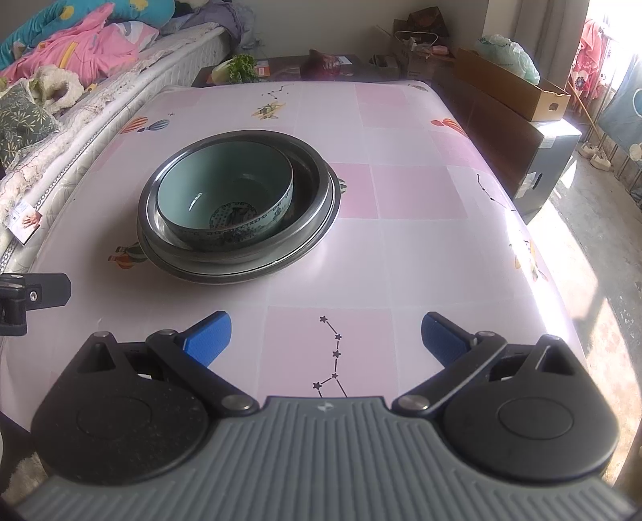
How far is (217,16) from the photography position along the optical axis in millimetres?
1118

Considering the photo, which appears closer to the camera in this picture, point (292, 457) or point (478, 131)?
point (292, 457)

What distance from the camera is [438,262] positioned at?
26.6 centimetres

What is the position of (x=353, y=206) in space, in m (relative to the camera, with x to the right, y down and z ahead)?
(0.030, -0.040, 0.311)

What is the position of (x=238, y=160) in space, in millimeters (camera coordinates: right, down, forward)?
(-81, -80, 268)

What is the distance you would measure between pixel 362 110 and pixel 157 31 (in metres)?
1.171

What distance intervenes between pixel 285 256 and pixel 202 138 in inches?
11.58

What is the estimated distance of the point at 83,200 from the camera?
12.48 inches

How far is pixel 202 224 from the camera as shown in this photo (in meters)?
0.265

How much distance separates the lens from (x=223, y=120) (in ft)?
1.445

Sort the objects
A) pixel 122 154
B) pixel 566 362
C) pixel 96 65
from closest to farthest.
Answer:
pixel 566 362 → pixel 122 154 → pixel 96 65

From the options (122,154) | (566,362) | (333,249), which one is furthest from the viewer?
(122,154)

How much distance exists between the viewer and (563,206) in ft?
3.528

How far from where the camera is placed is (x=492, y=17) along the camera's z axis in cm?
96.2

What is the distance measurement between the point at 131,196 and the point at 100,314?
16.6 cm

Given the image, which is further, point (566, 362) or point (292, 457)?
point (566, 362)

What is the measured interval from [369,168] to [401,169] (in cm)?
4.1

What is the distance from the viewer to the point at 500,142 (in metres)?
0.840

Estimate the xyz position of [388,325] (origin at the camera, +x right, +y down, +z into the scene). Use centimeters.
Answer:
(5.0, 6.3, 22.6)

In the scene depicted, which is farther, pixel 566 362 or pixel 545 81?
pixel 545 81

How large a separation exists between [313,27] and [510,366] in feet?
6.490

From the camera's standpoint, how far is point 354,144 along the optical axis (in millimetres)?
394

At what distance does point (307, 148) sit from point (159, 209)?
0.477ft
